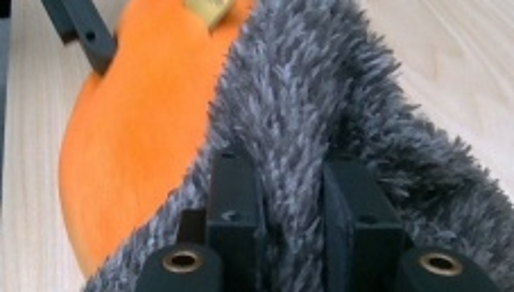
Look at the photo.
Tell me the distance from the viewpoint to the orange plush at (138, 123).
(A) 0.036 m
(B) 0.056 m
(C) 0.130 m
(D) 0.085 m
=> (C) 0.130 m
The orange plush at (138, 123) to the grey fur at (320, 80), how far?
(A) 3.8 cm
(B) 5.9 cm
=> (B) 5.9 cm
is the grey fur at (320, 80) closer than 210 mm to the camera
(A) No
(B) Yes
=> (B) Yes
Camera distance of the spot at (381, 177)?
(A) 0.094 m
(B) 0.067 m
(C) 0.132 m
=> (A) 0.094 m
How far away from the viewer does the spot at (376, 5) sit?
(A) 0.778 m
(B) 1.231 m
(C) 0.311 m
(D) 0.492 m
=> (C) 0.311 m
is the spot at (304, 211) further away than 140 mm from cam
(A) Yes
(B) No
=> (B) No
